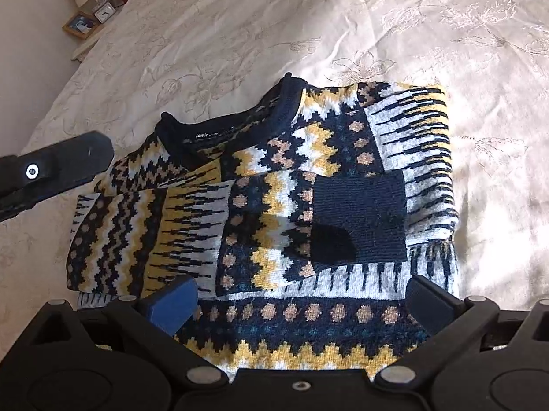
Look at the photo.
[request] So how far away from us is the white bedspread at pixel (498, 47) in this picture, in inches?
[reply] 9.7 in
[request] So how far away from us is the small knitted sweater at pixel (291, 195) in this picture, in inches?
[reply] 10.1 in
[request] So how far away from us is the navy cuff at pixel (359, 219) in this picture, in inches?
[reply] 9.1 in
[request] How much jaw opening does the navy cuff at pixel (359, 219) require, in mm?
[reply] 67 mm
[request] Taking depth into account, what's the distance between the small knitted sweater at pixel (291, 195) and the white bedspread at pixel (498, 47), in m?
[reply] 0.242 m
